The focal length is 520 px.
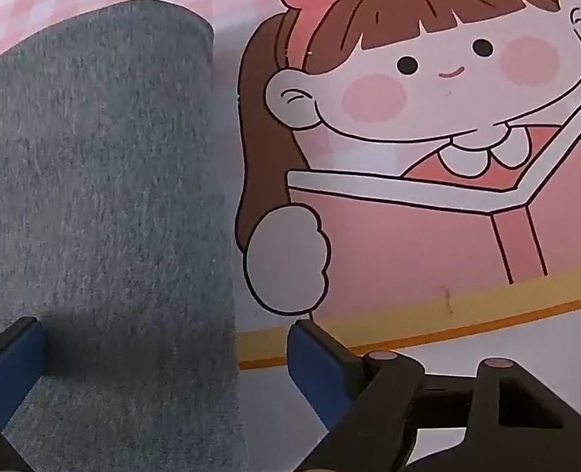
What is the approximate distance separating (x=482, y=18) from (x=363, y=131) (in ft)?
0.279

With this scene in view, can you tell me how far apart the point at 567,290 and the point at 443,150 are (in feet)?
0.238

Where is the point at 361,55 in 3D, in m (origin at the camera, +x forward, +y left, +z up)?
(0.234, -0.035, 0.081)

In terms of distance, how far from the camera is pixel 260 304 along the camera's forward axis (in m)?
0.197

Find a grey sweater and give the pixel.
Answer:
(67, 185)

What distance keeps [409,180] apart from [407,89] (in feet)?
0.146

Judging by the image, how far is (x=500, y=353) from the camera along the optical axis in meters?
0.165

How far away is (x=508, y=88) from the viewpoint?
205 millimetres

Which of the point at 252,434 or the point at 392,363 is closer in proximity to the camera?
the point at 392,363

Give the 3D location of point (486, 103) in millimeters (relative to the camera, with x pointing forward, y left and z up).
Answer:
(205, -84, 52)

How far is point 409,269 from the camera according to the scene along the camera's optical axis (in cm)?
18.6

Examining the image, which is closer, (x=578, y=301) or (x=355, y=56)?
(x=578, y=301)

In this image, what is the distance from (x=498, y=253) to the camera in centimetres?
17.9

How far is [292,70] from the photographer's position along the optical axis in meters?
0.241

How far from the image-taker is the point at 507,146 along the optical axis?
0.638ft

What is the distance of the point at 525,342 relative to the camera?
16.4 centimetres

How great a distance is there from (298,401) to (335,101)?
12.6 centimetres
